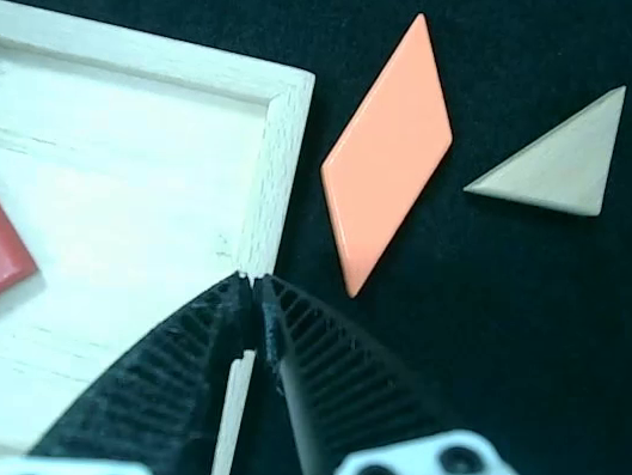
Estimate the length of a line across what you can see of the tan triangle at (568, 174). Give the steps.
True size ≈ 2.5 cm
Opposite edges: (542, 135), (596, 216)
Apparent size = √((596 - 542)² + (216 - 135)²) = 97 px
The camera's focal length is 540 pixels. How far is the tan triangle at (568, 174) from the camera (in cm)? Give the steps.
Distance from the camera = focal length × true size / apparent size = 540 × 2.5 / 97 = 13.9 cm
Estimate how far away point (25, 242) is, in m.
0.142
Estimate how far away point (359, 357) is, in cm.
10.4
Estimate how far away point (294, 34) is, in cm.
14.7
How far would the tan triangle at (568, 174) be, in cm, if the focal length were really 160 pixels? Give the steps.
Distance from the camera = focal length × true size / apparent size = 160 × 2.5 / 97 = 4.1 cm
